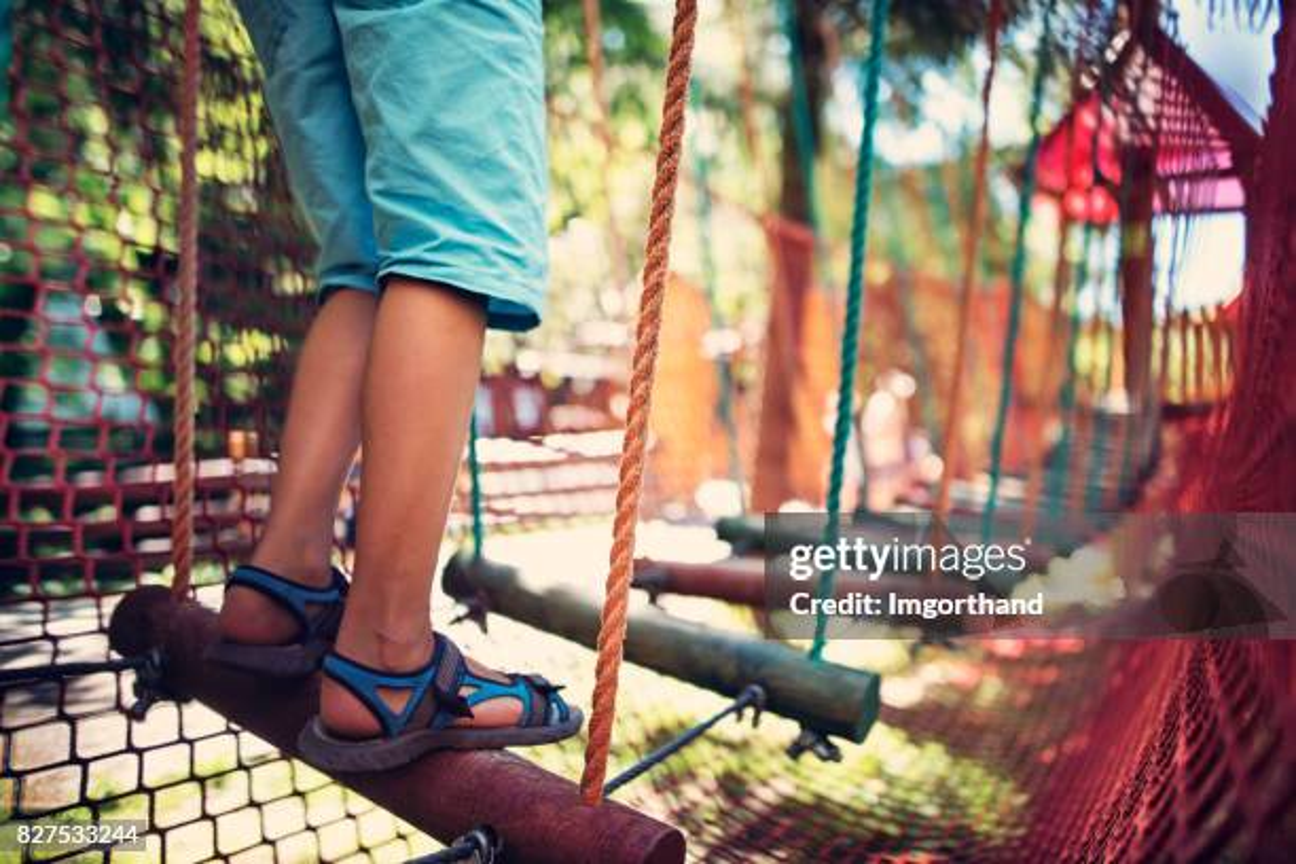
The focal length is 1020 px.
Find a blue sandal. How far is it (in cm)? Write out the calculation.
Location: (435, 712)
Endpoints: (301, 731), (577, 708)
Size in pixels = √((577 - 301)² + (731 - 708)²) = 277 px
Real size ≈ 20.2 cm
Depth = focal length × real size / size in pixels = 1020 × 20.2 / 277 = 74.4 cm
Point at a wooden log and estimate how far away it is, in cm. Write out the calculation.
Location: (685, 651)
Endpoints: (447, 570), (875, 710)
Size in pixels = √((875 - 447)² + (710 - 570)²) = 450 px
Real size ≈ 48.9 cm
Depth = focal length × real size / size in pixels = 1020 × 48.9 / 450 = 110.8 cm
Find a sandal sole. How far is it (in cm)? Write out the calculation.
Location: (422, 744)
Endpoints: (301, 754), (579, 729)
Size in pixels = √((579 - 301)² + (754 - 729)²) = 279 px
Real size ≈ 20.0 cm
Depth = focal length × real size / size in pixels = 1020 × 20.0 / 279 = 73.1 cm
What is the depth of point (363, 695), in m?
0.72
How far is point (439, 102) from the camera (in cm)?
74.1
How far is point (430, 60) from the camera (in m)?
0.74
